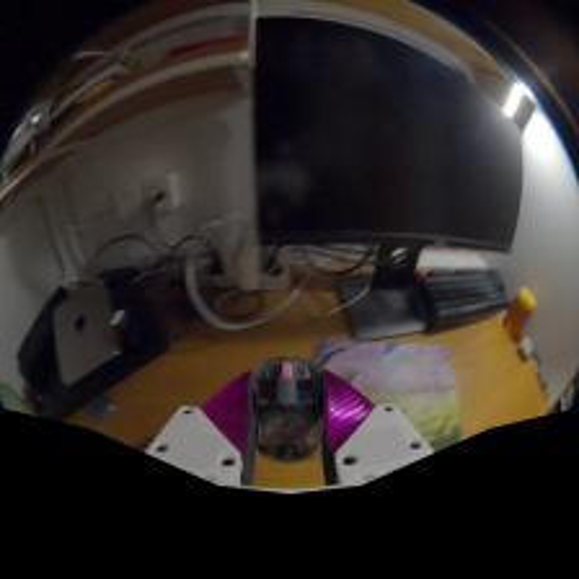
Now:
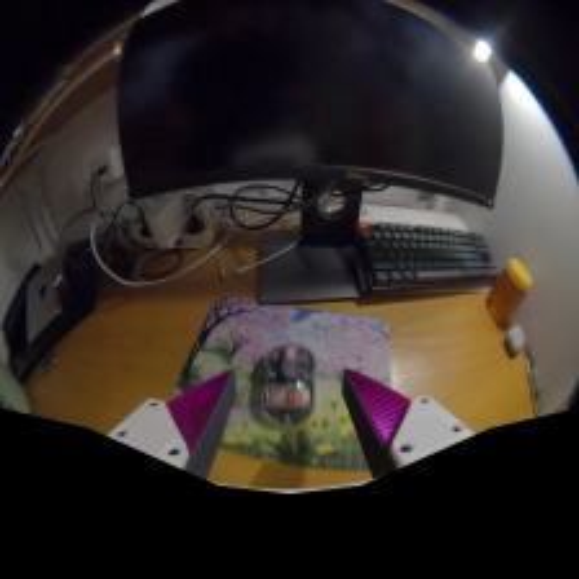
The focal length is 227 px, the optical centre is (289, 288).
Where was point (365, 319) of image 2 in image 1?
[432, 346]
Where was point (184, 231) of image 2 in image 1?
[265, 272]
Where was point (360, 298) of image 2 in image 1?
[425, 330]
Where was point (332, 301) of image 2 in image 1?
[406, 334]
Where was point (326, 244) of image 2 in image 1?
[392, 287]
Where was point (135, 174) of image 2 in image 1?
[269, 221]
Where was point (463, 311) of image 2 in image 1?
[489, 332]
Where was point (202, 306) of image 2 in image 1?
[303, 346]
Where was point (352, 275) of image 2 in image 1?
[416, 312]
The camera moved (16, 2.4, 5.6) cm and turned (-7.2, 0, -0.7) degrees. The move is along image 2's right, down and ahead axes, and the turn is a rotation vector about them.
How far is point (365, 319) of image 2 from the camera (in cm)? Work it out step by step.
Same point in image 1: (432, 346)
Lens distortion: too large to triangulate
Estimated depth ≈ 31.8 cm
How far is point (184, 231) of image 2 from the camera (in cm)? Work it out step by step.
Same point in image 1: (265, 272)
Lens distortion: too large to triangulate
Estimated depth ≈ 41.5 cm
